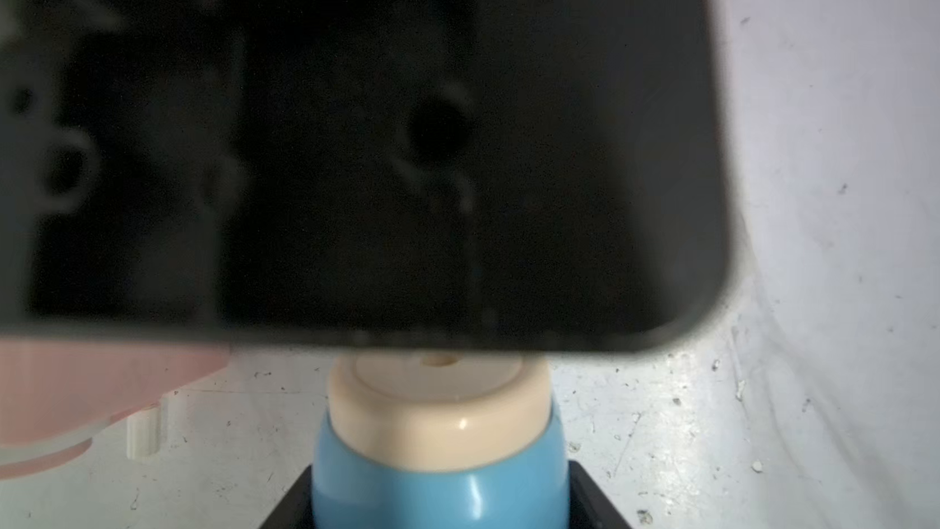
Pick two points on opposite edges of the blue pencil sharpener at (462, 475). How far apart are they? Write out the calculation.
Real size ≈ 4.9 cm
Endpoints: (311, 475), (569, 475)
Size in the image = 569 − 311 = 258 px
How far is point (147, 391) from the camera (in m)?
0.120
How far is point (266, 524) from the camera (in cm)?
6.9
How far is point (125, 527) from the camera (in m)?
0.171
